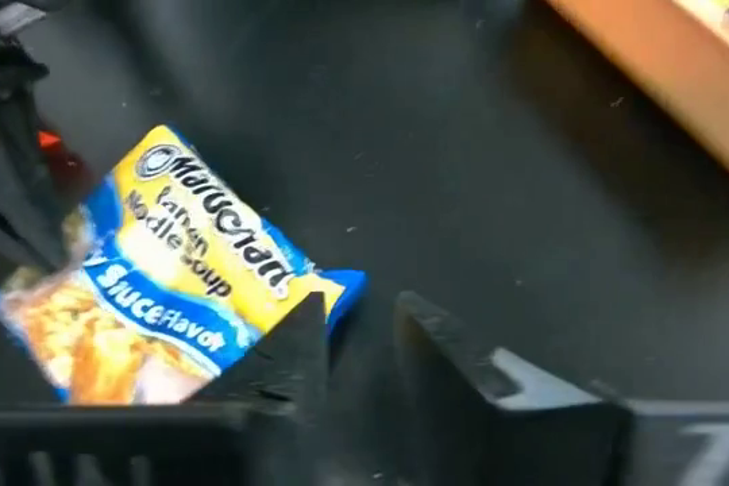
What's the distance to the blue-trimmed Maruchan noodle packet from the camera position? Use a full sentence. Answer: The camera sees the blue-trimmed Maruchan noodle packet at a depth of 156mm.
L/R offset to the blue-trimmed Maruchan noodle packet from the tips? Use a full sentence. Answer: The lateral move that lines the hand up with the blue-trimmed Maruchan noodle packet is 61mm to the left.
